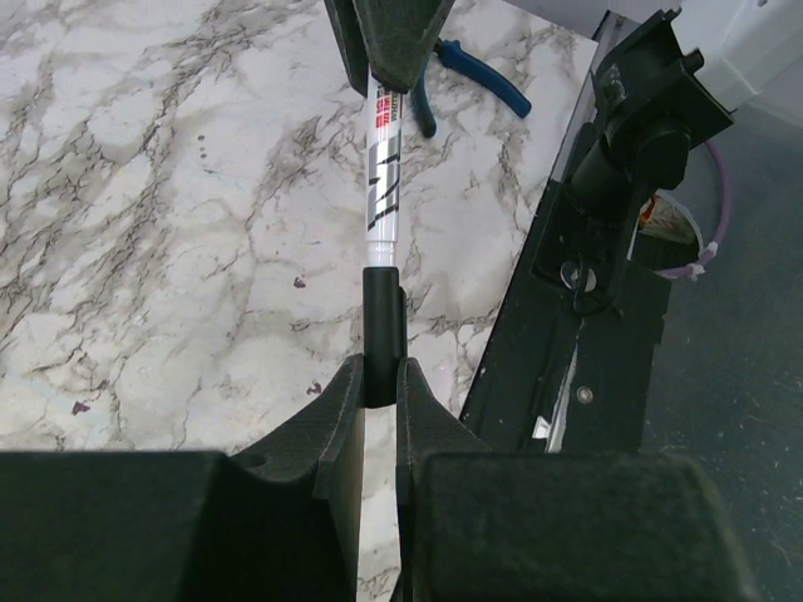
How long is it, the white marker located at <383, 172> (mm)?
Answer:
51mm
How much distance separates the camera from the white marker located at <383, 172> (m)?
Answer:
0.142m
